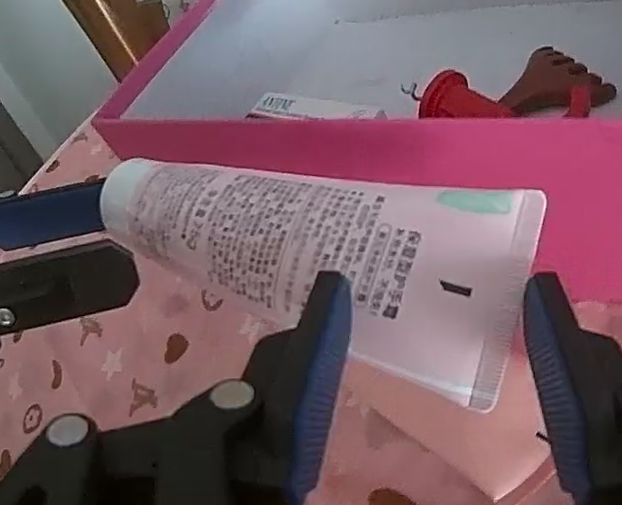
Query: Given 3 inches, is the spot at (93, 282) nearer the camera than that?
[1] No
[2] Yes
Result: [1]
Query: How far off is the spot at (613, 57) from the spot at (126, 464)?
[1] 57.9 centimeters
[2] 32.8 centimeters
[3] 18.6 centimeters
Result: [2]
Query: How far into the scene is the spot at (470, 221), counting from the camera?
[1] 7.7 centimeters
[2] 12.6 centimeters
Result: [2]
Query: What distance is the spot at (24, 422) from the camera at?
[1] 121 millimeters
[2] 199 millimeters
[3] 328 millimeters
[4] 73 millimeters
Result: [3]
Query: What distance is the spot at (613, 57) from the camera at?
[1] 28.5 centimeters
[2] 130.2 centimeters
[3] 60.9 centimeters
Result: [1]
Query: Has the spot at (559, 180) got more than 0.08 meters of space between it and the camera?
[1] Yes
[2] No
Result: [1]
